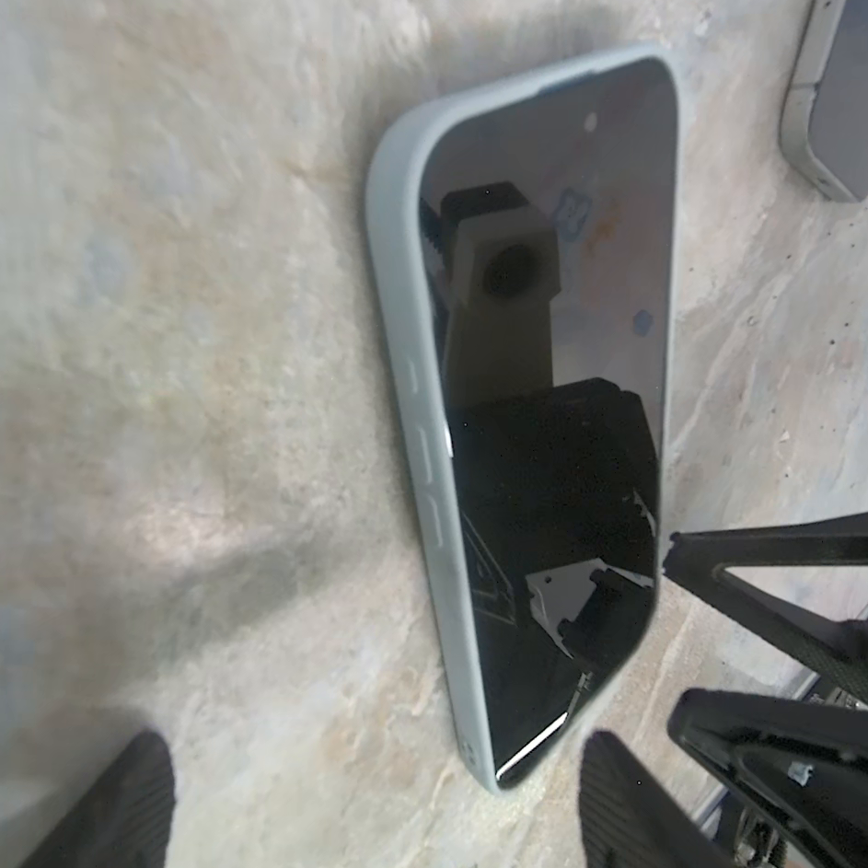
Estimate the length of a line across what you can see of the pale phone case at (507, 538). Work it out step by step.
Actual size ≈ 14.4 cm
Edge pixels: (499, 794), (524, 74)
Apparent size = √((524 − 499)² + (794 − 74)²) = 720 px
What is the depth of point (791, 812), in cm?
14.0
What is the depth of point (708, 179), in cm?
15.9
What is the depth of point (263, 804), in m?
0.114
